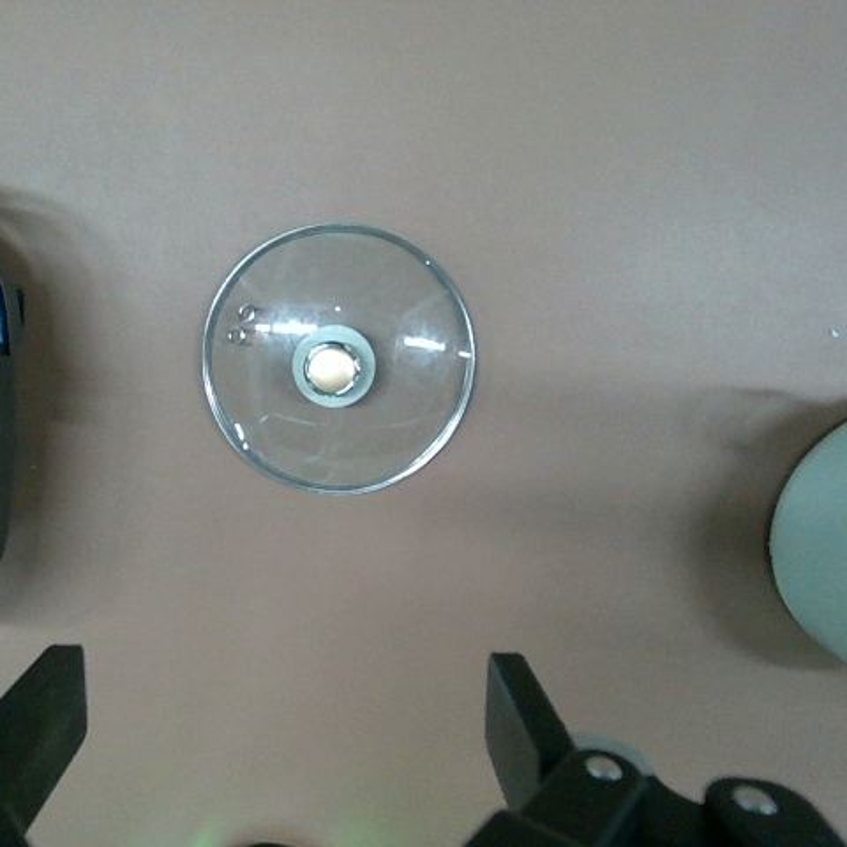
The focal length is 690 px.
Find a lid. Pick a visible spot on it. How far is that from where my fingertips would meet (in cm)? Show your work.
Where the fingertips would meet: at (287, 689), depth ≈ 16.4 cm
Lid: at (337, 339), depth ≈ 56.4 cm
Ahead = object depth - fingertip depth = 56.4 - 16.4 = 40.0 cm
Right of the fingertips ≈ 1.7 cm
Down from the fingertips ≈ -13.8 cm
Total distance = sqrt(ahead^2 + right^2 + down^2) = sqrt(40.0^2 + 1.7^2 + (-13.8)^2) = 42.3 cm
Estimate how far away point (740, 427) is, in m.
0.60
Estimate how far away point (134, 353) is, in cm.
61.9
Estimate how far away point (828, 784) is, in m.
0.66
